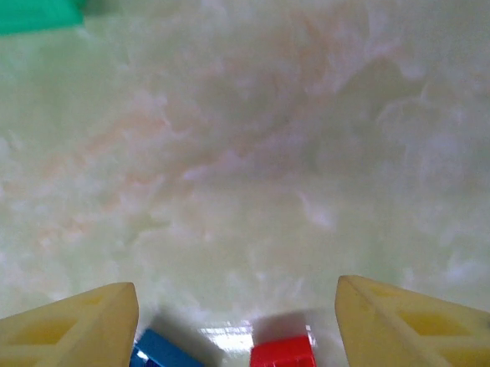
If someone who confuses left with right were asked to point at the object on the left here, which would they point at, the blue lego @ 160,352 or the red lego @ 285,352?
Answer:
The red lego.
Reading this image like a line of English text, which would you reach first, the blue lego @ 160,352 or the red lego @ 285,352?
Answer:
The blue lego.
